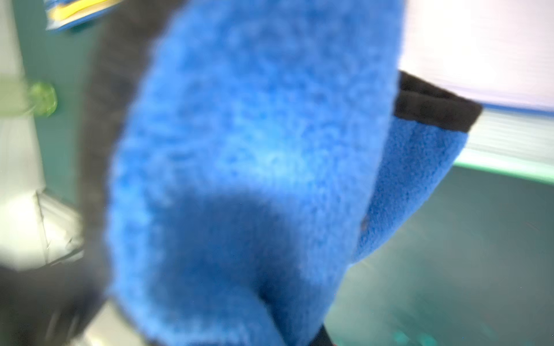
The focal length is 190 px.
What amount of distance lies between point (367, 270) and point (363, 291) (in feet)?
0.096

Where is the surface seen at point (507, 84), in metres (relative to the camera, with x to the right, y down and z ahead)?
(0.189, -0.066, 0.159)

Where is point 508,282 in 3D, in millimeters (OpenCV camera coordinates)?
(221, 101, 186)

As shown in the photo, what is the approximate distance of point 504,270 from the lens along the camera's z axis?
0.608ft

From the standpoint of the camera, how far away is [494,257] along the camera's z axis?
186mm

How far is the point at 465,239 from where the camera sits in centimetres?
19.2

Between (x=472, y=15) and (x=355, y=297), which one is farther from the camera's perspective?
(x=355, y=297)

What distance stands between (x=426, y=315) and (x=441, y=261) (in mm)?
66

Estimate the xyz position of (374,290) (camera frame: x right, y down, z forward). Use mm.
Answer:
(116, 136, 237)

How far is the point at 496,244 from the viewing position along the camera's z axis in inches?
7.24

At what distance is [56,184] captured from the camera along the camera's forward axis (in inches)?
19.21

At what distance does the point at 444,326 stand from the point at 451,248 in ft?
0.292

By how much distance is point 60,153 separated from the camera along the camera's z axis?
1.475ft

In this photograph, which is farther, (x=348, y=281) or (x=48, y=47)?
(x=48, y=47)

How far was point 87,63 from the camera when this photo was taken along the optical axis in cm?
34.8

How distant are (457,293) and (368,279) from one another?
0.085 m

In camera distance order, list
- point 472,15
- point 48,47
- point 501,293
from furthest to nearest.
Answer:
point 48,47
point 501,293
point 472,15

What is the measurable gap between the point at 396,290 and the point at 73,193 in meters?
0.683

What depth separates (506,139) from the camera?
0.545ft

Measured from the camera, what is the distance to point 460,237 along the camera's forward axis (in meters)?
0.193

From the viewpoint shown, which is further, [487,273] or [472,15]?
[487,273]

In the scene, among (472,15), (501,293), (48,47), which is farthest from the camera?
(48,47)

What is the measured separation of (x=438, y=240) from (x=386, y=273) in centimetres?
6.5
